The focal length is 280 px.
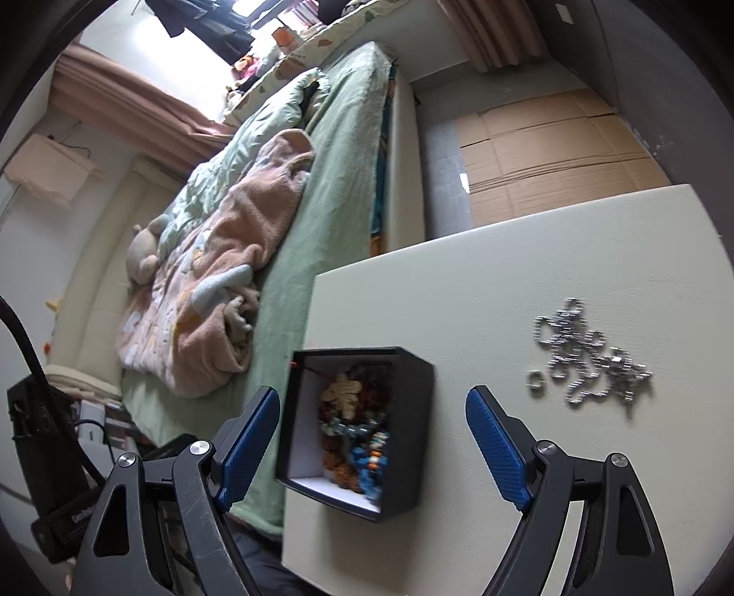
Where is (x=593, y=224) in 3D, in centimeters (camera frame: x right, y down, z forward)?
(17.6, -7.2, 16.4)

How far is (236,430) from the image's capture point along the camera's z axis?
80 mm

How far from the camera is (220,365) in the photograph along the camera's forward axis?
1.146ft

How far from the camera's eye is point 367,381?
0.684 feet

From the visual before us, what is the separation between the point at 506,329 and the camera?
18.9cm

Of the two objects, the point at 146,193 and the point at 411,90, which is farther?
the point at 146,193

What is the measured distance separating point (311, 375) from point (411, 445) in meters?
0.105

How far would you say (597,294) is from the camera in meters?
0.151

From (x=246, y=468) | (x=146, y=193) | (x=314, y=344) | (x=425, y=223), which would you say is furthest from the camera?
(x=146, y=193)

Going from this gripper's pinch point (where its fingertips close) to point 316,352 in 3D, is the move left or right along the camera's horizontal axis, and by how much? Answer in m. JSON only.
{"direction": "left", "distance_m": 0.044}

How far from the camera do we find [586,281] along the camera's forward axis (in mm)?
159

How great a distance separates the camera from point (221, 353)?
1.121 feet

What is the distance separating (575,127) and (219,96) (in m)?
2.230

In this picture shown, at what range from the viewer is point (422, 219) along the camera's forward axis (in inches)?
28.16

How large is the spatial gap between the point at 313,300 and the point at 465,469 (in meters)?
0.245

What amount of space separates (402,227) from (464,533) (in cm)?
56.4

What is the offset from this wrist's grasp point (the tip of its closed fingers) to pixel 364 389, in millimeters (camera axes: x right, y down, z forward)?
(-7, 18, 77)

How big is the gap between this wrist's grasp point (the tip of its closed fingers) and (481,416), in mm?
52

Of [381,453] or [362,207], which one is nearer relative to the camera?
[381,453]

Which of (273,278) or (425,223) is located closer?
(273,278)

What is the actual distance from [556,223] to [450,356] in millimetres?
142

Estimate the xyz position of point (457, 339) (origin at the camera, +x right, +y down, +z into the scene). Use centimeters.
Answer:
(6.6, 1.9, 21.0)

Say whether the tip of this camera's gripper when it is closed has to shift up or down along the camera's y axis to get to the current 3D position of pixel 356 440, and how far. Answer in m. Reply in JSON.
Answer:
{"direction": "down", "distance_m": 0.058}

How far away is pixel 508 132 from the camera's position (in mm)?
777

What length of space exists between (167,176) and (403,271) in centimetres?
245.9

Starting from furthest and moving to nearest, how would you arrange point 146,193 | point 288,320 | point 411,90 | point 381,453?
point 146,193
point 411,90
point 288,320
point 381,453

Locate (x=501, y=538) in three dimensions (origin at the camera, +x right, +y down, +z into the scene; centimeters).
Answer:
(8.7, 14.9, 13.0)
